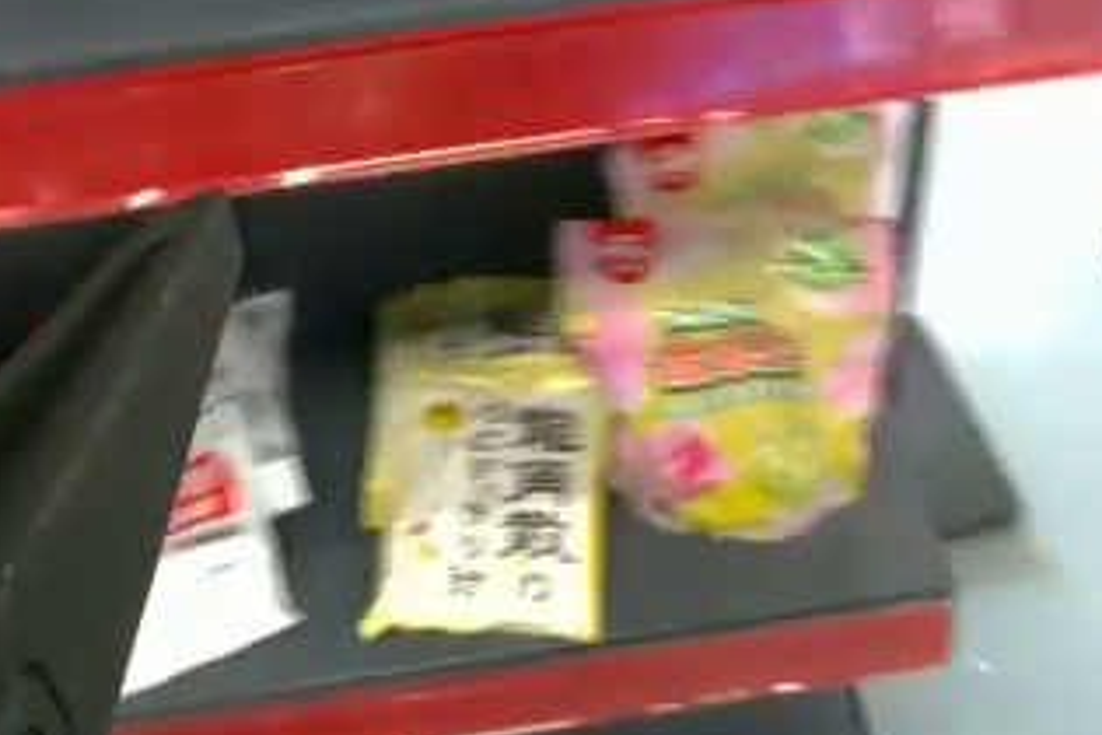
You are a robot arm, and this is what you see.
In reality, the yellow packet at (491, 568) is 12 centimetres wide.
